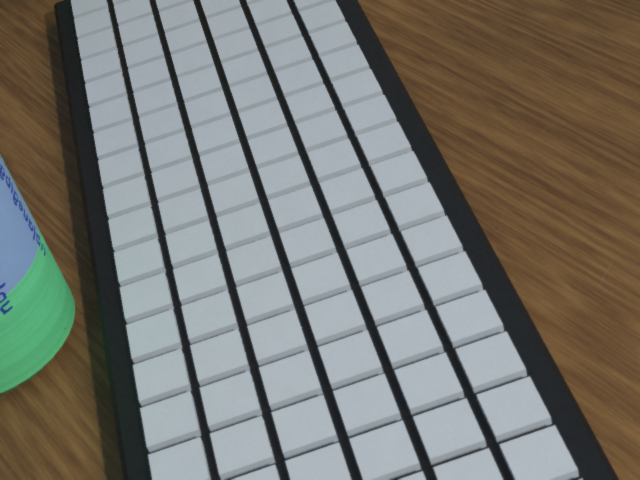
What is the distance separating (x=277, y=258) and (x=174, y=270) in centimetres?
3.6

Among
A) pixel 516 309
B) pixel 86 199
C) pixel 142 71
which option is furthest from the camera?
pixel 142 71

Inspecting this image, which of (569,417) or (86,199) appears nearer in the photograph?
(569,417)

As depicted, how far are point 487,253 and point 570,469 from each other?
9.1 cm

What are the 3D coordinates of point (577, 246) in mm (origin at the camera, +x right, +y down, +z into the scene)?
(85, 2, 407)

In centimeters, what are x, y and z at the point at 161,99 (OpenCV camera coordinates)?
(-6.4, -5.6, 49.7)

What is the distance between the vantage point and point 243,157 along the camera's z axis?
1.495 ft

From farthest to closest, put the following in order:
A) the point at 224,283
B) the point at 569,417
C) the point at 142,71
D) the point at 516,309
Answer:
the point at 142,71 > the point at 224,283 > the point at 516,309 > the point at 569,417

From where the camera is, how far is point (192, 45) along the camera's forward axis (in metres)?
0.523

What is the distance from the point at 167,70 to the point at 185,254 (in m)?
0.117

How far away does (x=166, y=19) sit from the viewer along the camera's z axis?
542 mm

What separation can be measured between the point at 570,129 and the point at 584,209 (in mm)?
44

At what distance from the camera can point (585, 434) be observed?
33.4 centimetres

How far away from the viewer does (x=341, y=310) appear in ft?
1.266

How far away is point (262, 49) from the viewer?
512 millimetres

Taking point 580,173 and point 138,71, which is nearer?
point 580,173

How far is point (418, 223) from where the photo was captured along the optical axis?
1.346ft

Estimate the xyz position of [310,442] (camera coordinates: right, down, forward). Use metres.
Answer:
(-0.003, 0.057, 0.350)

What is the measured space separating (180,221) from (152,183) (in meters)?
0.032

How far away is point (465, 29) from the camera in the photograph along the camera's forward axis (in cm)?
51.4

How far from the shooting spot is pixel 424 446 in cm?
34.1

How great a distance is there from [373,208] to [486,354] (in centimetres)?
7.9

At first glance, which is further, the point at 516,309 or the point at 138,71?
the point at 138,71
